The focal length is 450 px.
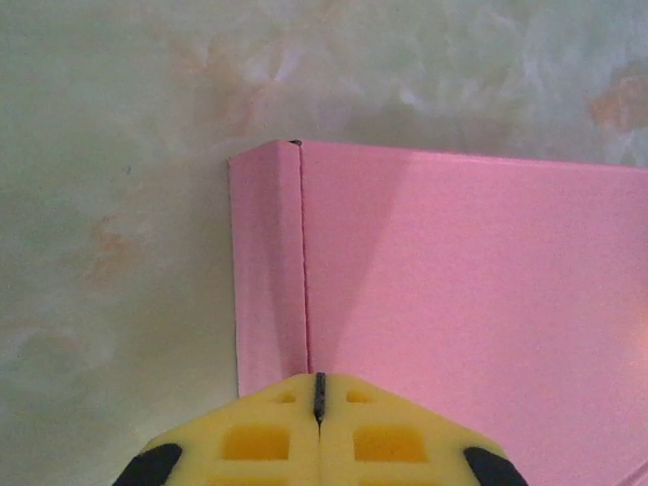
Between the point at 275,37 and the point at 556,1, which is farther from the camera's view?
the point at 556,1

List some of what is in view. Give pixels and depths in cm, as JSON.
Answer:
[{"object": "pink box", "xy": [476, 288], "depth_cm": 12.8}]

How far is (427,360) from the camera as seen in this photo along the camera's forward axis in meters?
0.117

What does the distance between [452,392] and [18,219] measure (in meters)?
0.112

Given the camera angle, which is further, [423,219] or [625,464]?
[625,464]

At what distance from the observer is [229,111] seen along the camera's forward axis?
0.117 meters

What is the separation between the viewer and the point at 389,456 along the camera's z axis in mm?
72

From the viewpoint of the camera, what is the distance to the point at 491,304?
13.2 cm

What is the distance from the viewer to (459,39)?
0.170m

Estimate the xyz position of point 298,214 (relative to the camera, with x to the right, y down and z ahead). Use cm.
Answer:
(-0.5, -0.6, 9.6)

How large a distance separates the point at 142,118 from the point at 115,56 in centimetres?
1.5

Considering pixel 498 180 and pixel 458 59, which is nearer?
pixel 498 180

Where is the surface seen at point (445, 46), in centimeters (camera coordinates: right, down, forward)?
(4.5, -7.3, 16.5)

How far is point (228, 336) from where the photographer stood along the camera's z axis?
0.386 feet

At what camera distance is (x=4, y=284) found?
0.292 feet

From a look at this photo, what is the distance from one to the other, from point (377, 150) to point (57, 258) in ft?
0.247

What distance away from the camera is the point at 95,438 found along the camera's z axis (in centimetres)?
10.0

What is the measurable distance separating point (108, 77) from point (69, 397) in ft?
0.233
